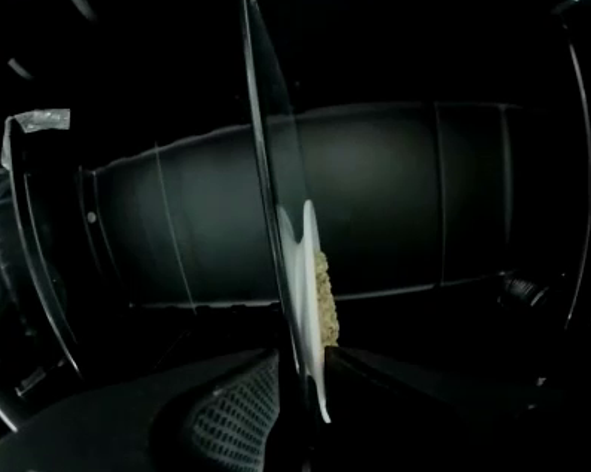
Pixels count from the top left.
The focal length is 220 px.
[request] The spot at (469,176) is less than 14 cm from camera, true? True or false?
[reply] False.
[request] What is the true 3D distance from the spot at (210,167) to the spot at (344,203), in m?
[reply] Around 0.210 m, point to point.
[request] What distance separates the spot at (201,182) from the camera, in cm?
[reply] Estimated at 33.5 cm.
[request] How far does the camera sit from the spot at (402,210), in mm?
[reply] Maybe 306 mm.
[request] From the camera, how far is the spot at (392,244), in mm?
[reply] Estimated at 319 mm.
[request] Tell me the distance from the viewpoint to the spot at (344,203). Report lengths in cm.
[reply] Roughly 31.5 cm.
